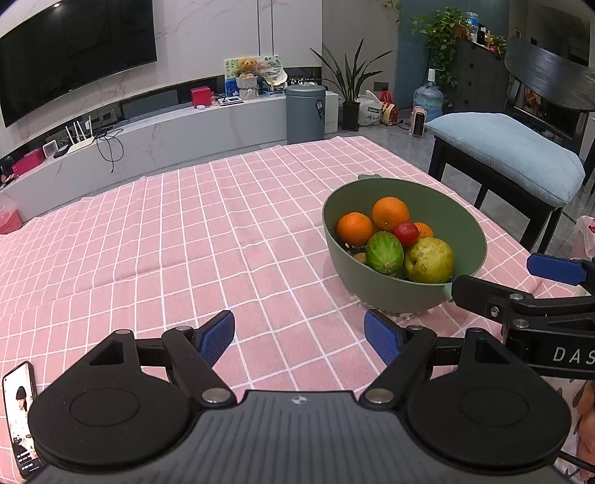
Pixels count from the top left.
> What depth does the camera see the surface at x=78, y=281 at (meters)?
0.306 m
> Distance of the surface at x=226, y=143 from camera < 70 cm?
No
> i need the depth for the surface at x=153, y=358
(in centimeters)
8.2 cm
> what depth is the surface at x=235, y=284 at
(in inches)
12.8 in
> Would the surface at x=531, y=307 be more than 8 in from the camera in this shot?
No
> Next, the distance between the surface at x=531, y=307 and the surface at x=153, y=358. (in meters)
0.170 m
